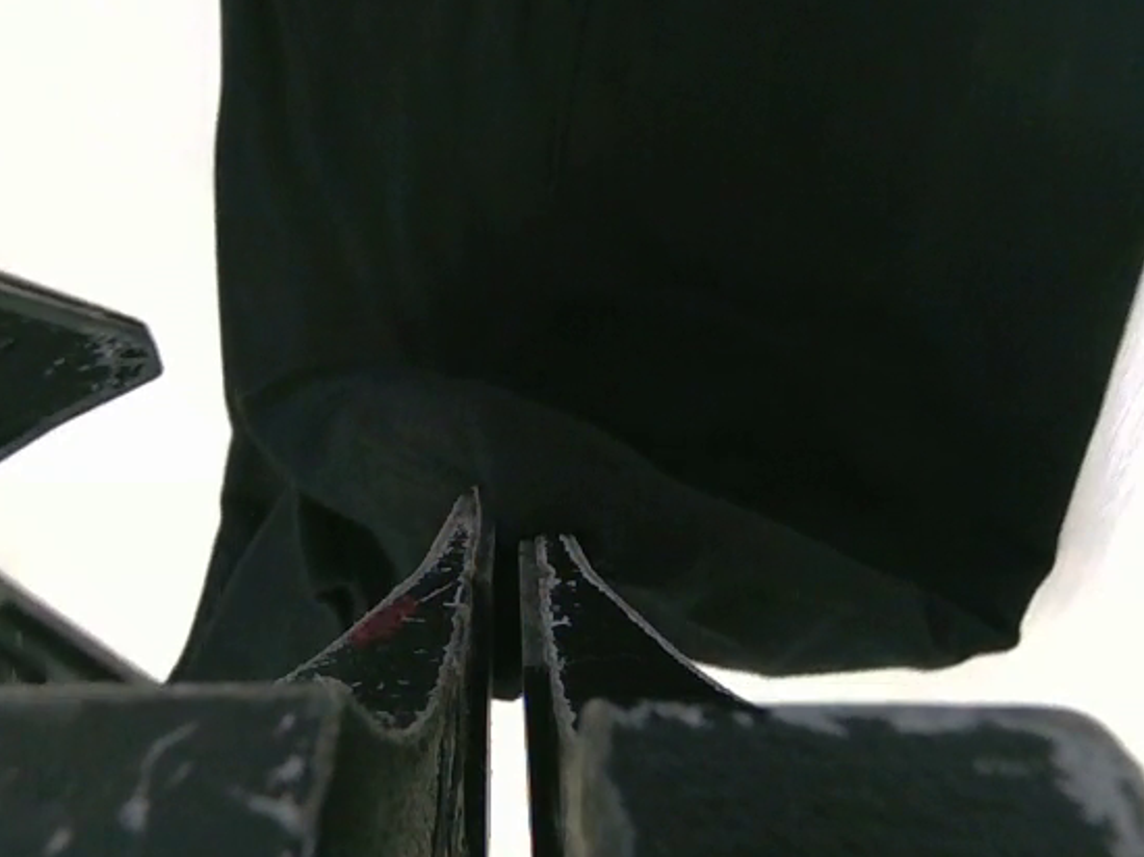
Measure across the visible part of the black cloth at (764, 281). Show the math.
Actual size ≈ 24.5 cm
Opposite edges: (221, 281), (1136, 281)
Size in the image = 1136 − 221 = 915 px
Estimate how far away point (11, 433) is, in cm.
20.7
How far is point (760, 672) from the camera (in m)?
0.199
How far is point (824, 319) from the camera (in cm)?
20.0
